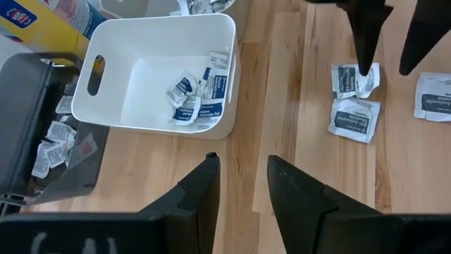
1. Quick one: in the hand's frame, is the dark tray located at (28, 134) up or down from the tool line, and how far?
You'd move 7.6 cm down.
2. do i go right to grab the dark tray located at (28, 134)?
No
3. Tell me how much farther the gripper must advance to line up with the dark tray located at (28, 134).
Still 23.8 cm.
